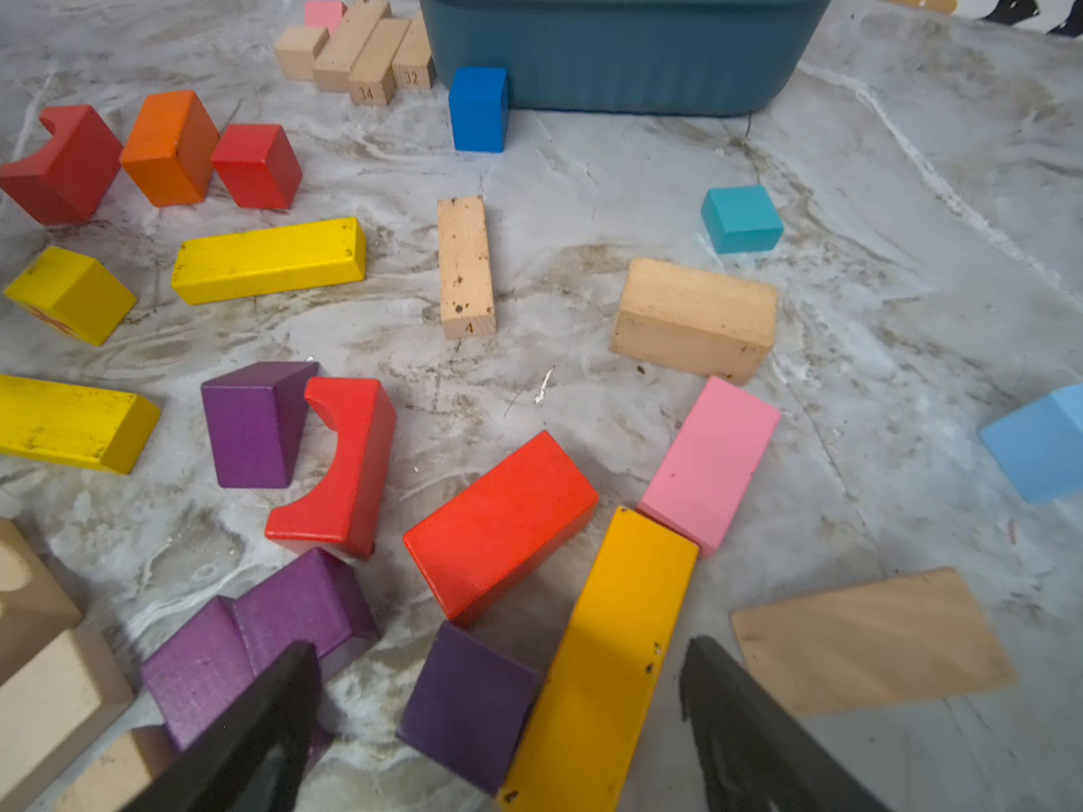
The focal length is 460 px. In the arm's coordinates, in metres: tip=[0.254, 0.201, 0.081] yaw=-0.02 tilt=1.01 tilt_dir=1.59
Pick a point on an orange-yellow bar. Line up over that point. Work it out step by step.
Orange-yellow bar: at (608, 647)
Going straight down, the gripper lands at: (513, 672)
Offset right in the picture ≈ 0.029 m
Offset up in the picture ≈ 0.008 m
Picture right, in the arm's axes = (cos(yaw), sin(yaw)) = (cos(-0.02), sin(-0.02)) = (1.000, -0.020)
Picture up, in the arm's axes = (-sin(yaw), cos(yaw)) = (0.020, 1.000)
Move = offset right × picture right + offset up × picture up = 0.029 × (1.000, -0.020) + 0.008 × (0.020, 1.000) = (0.029, 0.007) m
Target = tip + move = (0.254, 0.201) + (0.029, 0.007) = (0.283, 0.208) m
Length of the move = √(0.029² + 0.007²) = 0.030 m
Lined up already (within 0.02 m)? 0.030 ≥ 0.02, so no
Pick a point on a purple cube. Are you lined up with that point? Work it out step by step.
Purple cube: at (468, 704)
Going straight down, the gripper lands at: (513, 672)
Offset right in the picture ≈ -0.012 m
Offset up in the picture ≈ -0.007 m
Picture right, in the arm's axes = (cos(yaw), sin(yaw)) = (cos(-0.02), sin(-0.02)) = (1.000, -0.020)
Picture up, in the arm's axes = (-sin(yaw), cos(yaw)) = (0.020, 1.000)
Move = offset right × picture right + offset up × picture up = -0.012 × (1.000, -0.020) + (-0.007) × (0.020, 1.000) = (-0.012, -0.007) m
Target = tip + move = (0.254, 0.201) + (-0.012, -0.007) = (0.242, 0.194) m
Length of the move = √((-0.012)² + (-0.007)²) = 0.014 m
Lined up (within 0.02 m)? 0.014 < 0.02, so yes
